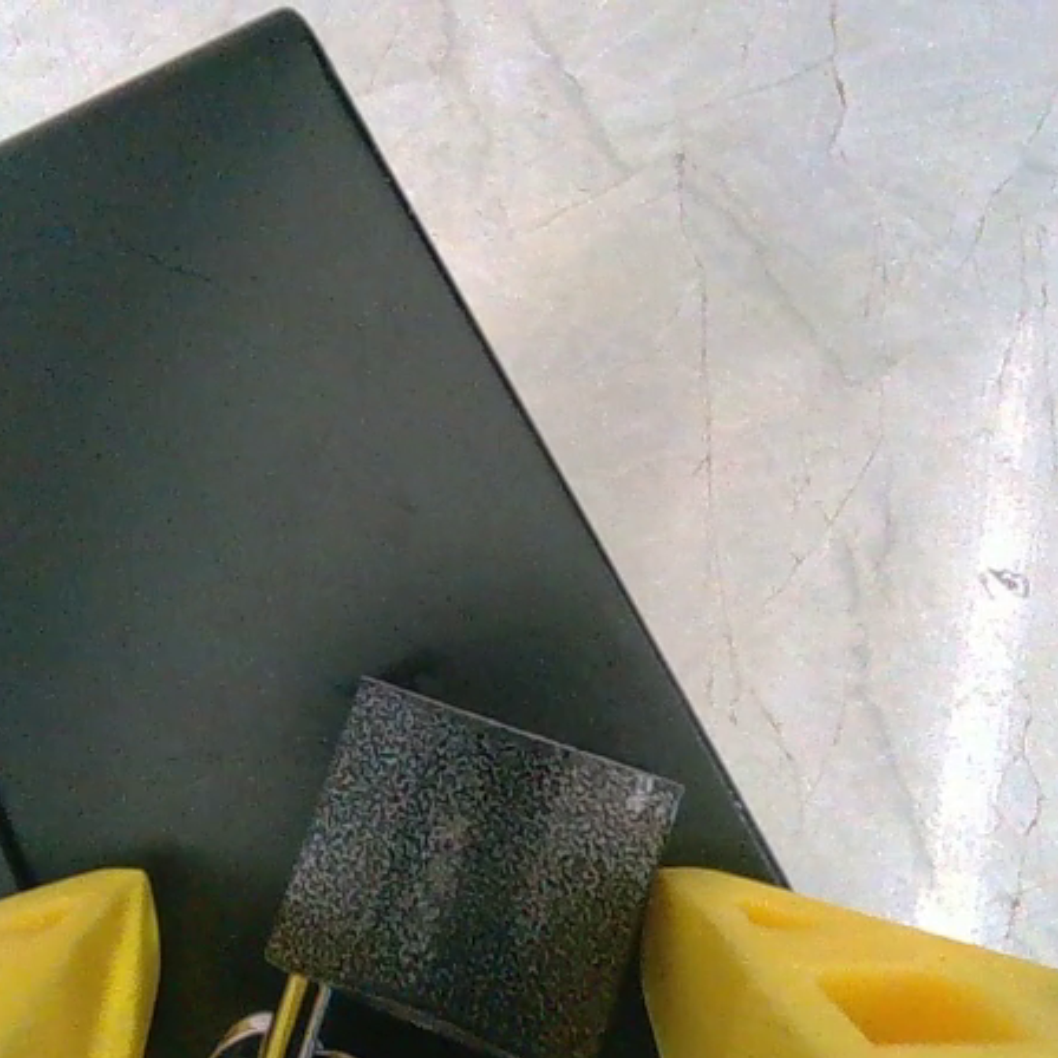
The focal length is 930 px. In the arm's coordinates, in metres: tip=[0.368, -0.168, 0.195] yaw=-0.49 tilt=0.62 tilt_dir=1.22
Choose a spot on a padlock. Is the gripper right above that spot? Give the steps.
Padlock: at (480, 870)
Where the gripper would land: (403, 920)
Offset right in the image ≈ 0.008 m
Offset up in the image ≈ 0.006 m
Image right, in the arm's axes = (cos(yaw), sin(yaw)) = (cos(-0.49), sin(-0.49)) = (0.882, -0.471)
Image up, in the arm's axes = (-sin(yaw), cos(yaw)) = (0.471, 0.882)
Move = offset right * image right + offset up * image up = 0.008 * (0.882, -0.471) + 0.006 * (0.471, 0.882) = (0.010, 0.002) m
Target = tip + move = (0.368, -0.168) + (0.010, 0.002) = (0.378, -0.166) m
Length of the move = sqrt(0.010^2 + 0.002^2) = 0.010 m
Lined up (within 0.02 m)? 0.010 < 0.02, so yes
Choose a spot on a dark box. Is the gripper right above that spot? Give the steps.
Dark box: at (175, 473)
Where the gripper would land: (403, 920)
Offset right in the image ≈ -0.025 m
Offset up in the image ≈ 0.048 m
Image right, in the arm's axes = (cos(yaw), sin(yaw)) = (cos(-0.49), sin(-0.49)) = (0.882, -0.471)
Image up, in the arm's axes = (-sin(yaw), cos(yaw)) = (0.471, 0.882)
Move = offset right * image right + offset up * image up = -0.025 * (0.882, -0.471) + 0.048 * (0.471, 0.882) = (0.001, 0.054) m
Target = tip + move = (0.368, -0.168) + (0.001, 0.054) = (0.369, -0.114) m
Length of the move = sqrt(0.001^2 + 0.054^2) = 0.054 m
Lined up (within 0.02 m)? 0.054 >= 0.02, so no
